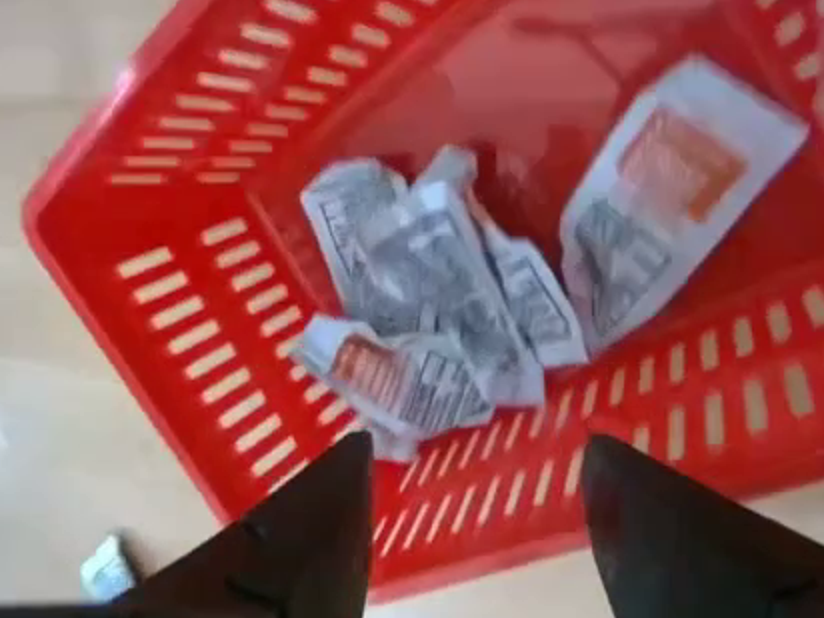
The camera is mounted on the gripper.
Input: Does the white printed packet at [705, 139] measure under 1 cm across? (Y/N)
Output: N
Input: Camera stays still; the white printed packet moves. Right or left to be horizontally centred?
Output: left
